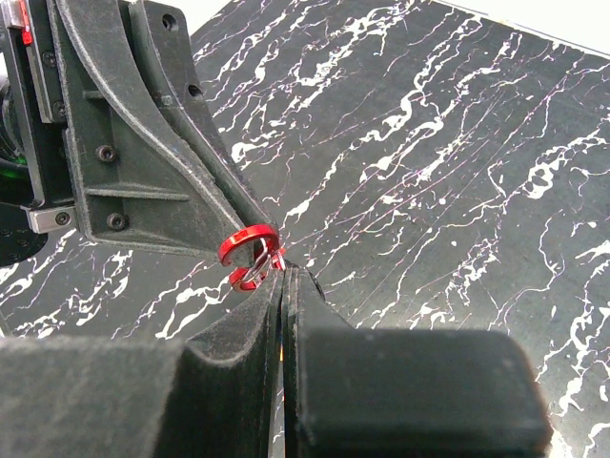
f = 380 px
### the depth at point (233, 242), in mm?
Depth: 137 mm.

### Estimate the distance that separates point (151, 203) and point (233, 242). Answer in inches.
Roughly 1.9 in.

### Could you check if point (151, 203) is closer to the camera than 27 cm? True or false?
true

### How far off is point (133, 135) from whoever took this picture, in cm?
15.3 cm from the camera.

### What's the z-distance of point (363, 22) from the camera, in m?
Roughly 0.536 m from the viewpoint.

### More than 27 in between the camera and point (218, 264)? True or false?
false

